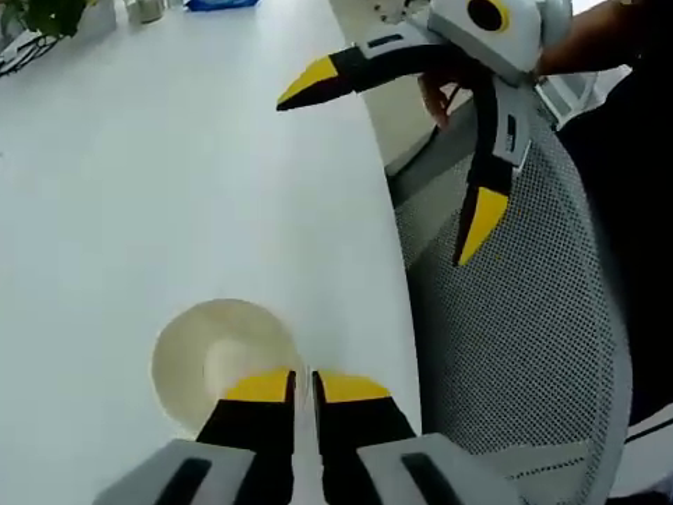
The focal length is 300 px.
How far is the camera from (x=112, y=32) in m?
0.373

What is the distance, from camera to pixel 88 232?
0.224 metres

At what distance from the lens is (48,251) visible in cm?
20.2

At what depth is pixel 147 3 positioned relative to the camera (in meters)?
0.368

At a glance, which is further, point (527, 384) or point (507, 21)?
point (527, 384)

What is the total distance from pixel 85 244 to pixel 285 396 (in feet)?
0.893

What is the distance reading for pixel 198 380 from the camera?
12.6 cm

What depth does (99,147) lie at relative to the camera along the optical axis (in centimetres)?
26.3

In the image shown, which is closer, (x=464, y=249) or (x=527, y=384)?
(x=464, y=249)

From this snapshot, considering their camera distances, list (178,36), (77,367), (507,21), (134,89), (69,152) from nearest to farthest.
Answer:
(507,21) < (77,367) < (69,152) < (134,89) < (178,36)

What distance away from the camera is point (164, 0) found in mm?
405

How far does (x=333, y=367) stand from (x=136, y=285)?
18.8 centimetres

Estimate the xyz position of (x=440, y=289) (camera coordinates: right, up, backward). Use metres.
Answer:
(0.111, -0.040, -0.301)

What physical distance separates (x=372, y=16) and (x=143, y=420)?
3.389 metres

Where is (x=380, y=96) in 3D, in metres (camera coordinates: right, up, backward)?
(0.321, 1.034, -1.780)

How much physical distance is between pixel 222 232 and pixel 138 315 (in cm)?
11.1

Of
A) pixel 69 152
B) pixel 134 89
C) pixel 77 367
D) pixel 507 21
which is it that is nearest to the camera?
pixel 507 21

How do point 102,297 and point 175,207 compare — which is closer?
point 102,297

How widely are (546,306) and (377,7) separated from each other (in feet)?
11.896

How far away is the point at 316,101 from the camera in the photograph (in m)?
0.185

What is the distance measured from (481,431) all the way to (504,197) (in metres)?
0.220

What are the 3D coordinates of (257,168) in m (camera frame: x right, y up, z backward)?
(-0.083, 0.090, -0.297)

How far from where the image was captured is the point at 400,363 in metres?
0.248
